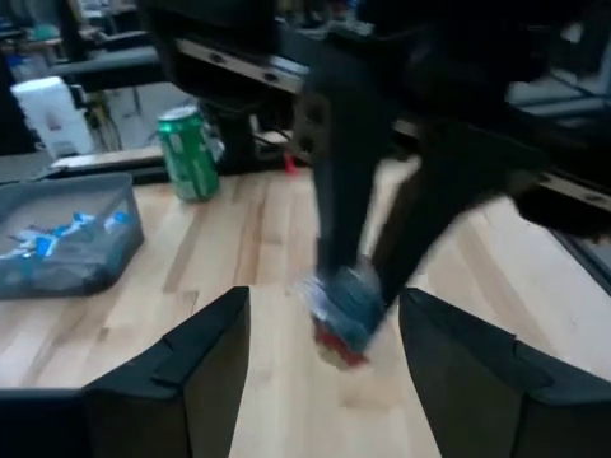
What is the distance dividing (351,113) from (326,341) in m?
0.07

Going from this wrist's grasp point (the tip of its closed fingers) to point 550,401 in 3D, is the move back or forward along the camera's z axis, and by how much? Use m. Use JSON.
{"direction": "back", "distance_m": 0.054}

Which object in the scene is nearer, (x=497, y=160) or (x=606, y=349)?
(x=497, y=160)

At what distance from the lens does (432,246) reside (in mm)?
130

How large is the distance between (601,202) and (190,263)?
39.2 centimetres

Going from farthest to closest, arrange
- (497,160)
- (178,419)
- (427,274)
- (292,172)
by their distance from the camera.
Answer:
(292,172) → (427,274) → (497,160) → (178,419)

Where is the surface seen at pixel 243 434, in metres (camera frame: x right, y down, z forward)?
(-0.042, 0.140, 0.278)

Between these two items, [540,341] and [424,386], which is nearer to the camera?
[424,386]

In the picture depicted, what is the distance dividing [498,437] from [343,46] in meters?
0.11

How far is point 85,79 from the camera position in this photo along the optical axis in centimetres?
94.4

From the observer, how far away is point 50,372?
343 mm

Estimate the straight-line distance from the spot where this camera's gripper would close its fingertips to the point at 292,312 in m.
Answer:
0.27

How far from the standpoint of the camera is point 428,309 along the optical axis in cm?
9.1

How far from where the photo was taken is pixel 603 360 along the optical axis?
0.972ft

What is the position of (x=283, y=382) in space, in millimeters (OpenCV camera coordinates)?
(-17, 116, 310)

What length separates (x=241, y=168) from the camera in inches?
25.39

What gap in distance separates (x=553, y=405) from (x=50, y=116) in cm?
397.5

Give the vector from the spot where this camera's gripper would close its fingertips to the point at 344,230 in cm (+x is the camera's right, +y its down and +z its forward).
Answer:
(0.6, -1.9, 1.7)

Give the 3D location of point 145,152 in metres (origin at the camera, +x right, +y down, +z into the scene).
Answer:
(-0.299, -0.144, 0.759)

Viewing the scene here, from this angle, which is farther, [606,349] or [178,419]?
[606,349]

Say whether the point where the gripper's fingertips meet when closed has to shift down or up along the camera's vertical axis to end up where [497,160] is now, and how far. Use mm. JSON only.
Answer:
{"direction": "up", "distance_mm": 40}

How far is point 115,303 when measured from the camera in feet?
1.35

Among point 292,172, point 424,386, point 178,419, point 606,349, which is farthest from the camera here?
point 292,172

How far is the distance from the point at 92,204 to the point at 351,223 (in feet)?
1.71

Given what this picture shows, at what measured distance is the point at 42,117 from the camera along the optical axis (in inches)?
129.03

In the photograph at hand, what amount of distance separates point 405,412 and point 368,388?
0.03 metres

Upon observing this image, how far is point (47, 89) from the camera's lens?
3.17 m
